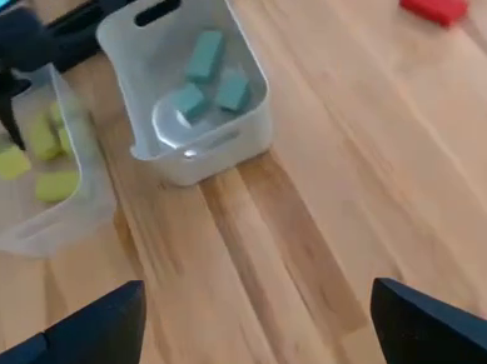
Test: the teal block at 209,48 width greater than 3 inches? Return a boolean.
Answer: False
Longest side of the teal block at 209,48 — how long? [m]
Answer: 0.066 metres.
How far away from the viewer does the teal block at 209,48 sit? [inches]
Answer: 18.3 inches.
